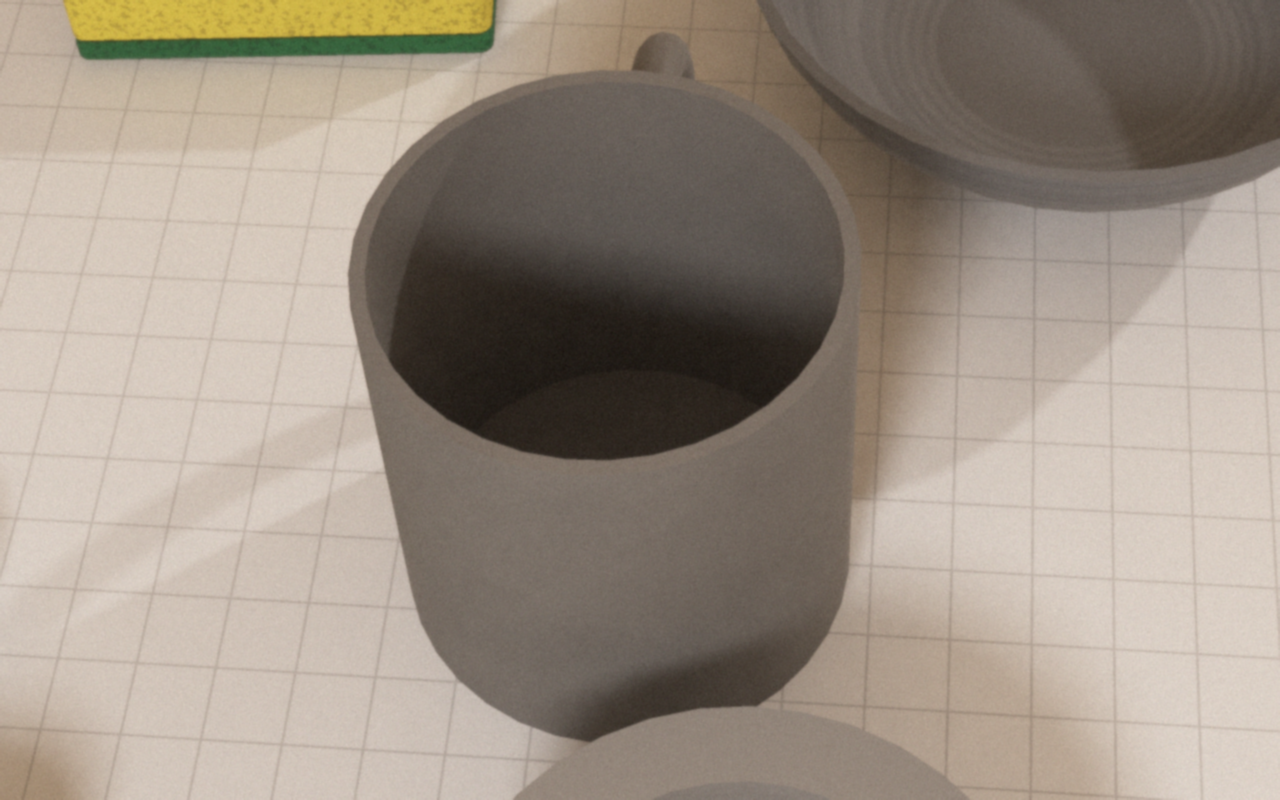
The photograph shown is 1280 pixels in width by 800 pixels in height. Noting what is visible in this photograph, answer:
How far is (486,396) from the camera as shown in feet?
1.835

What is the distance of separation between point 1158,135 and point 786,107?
8.6cm

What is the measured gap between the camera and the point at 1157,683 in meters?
0.527

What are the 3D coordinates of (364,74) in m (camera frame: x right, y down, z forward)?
(-0.066, -0.077, 0.630)

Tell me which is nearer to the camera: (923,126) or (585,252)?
(585,252)

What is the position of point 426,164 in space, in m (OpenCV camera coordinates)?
(-0.040, -0.044, 0.492)

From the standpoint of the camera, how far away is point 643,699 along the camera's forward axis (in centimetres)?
50.9

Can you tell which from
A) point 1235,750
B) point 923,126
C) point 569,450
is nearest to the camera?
point 1235,750

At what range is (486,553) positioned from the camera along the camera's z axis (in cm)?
47.7

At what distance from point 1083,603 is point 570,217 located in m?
0.130

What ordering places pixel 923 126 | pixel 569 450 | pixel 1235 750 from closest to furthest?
pixel 1235 750
pixel 569 450
pixel 923 126

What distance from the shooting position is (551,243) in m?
0.533

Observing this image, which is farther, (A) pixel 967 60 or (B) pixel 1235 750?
(A) pixel 967 60

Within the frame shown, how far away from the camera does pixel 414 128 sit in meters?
0.620

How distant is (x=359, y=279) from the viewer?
0.472 meters

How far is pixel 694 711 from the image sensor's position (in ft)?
1.553

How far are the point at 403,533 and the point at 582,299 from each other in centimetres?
7.0

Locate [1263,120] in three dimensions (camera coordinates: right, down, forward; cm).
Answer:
(14.0, -6.3, 59.6)

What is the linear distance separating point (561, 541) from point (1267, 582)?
0.161 metres

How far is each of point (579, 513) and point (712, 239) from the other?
0.092 metres

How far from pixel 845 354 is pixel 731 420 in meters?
0.099

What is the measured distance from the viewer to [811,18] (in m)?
0.606
